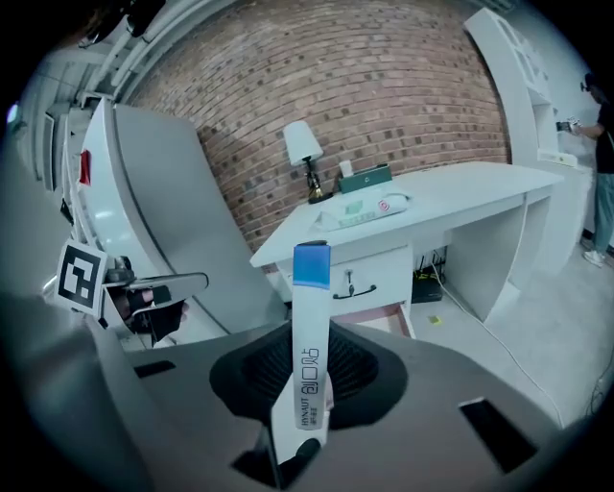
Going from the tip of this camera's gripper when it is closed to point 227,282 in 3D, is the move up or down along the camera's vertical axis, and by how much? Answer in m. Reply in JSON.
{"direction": "down", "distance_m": 0.135}

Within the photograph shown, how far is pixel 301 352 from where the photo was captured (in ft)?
0.283

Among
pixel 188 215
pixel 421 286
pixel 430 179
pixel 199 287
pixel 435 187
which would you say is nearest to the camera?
pixel 199 287

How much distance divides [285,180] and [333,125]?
0.421 m

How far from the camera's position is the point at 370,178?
0.643m

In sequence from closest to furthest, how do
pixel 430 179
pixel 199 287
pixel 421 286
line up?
pixel 199 287 < pixel 430 179 < pixel 421 286

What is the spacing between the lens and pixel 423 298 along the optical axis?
79.9 cm

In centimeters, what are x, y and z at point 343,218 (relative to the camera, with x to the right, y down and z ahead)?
(6.8, -5.4, 27.9)

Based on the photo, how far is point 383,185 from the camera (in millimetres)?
589

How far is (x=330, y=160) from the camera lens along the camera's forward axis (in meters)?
0.760

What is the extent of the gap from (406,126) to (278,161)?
31.62 inches

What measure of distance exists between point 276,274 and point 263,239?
0.290 metres

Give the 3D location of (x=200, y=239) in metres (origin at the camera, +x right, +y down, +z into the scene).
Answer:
(-0.505, -0.029, 0.579)

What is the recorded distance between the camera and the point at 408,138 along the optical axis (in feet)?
2.144

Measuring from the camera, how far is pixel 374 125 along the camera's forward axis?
64.6 cm

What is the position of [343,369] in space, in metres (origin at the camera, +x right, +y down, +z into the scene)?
(0.022, 0.078, 0.074)

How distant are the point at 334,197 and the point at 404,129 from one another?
24.83 inches

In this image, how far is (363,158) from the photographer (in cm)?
73.7

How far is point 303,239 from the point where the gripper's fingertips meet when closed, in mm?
231

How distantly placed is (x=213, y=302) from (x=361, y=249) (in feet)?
2.071

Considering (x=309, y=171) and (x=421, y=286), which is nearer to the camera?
(x=309, y=171)

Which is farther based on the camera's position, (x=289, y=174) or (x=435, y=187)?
(x=289, y=174)

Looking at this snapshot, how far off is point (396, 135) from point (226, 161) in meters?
1.053

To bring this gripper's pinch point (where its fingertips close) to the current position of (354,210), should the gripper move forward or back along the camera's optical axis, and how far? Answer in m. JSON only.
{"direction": "forward", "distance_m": 0.166}

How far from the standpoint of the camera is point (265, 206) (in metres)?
0.896

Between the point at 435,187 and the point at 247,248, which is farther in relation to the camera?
the point at 247,248

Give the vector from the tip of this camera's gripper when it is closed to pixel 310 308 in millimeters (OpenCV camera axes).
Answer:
(8, -12, -17)
